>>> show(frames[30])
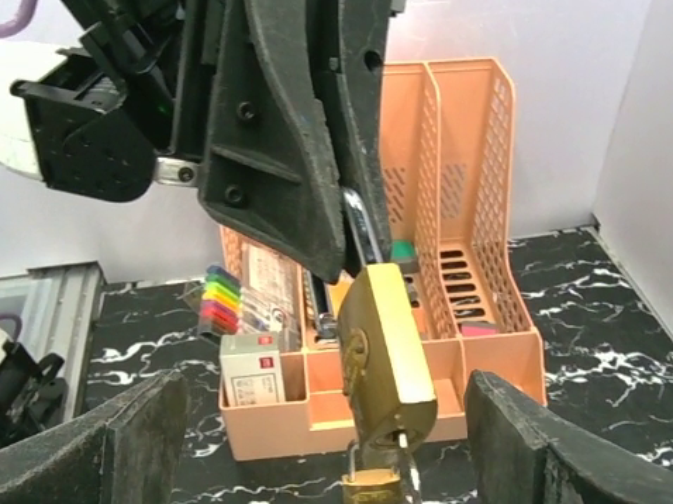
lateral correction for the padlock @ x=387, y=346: Right
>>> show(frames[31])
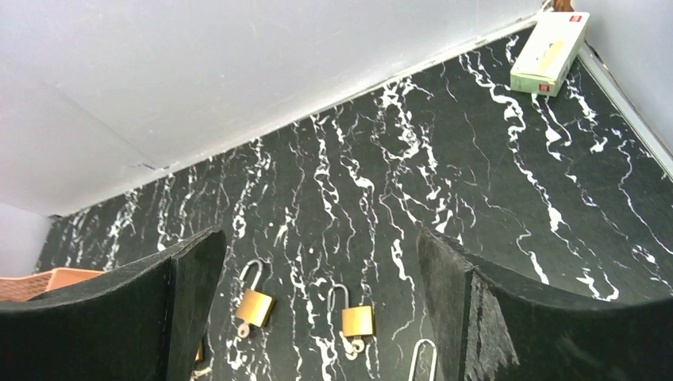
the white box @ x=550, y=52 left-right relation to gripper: Right
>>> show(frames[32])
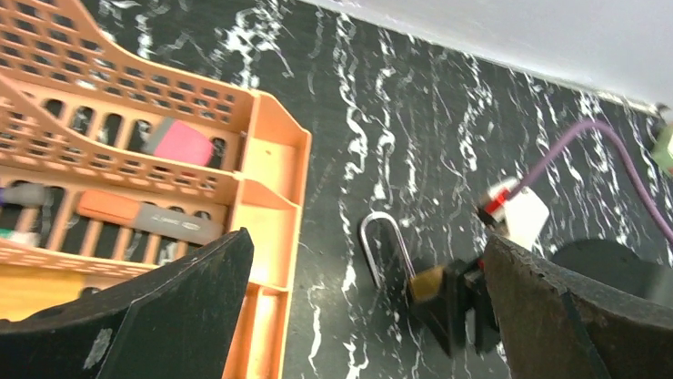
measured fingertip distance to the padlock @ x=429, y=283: 30.0 centimeters
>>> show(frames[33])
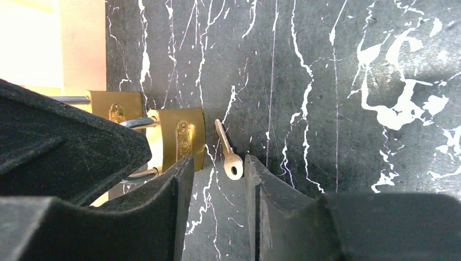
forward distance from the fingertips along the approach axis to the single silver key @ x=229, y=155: 0.9 centimeters
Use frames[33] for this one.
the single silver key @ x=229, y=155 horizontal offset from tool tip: 0.7 centimeters to the right
